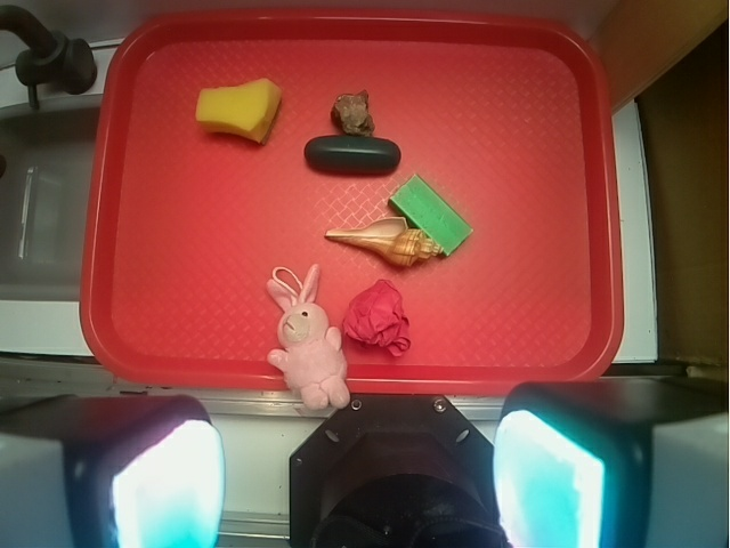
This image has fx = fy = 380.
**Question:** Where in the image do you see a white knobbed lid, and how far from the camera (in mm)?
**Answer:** I'd need a view that shows the white knobbed lid, and this one doesn't.

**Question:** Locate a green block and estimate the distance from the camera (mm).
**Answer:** <430, 214>, 280 mm

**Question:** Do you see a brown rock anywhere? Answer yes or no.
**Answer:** yes

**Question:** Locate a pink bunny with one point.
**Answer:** <306, 338>

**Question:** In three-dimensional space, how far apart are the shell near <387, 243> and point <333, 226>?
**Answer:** roughly 49 mm

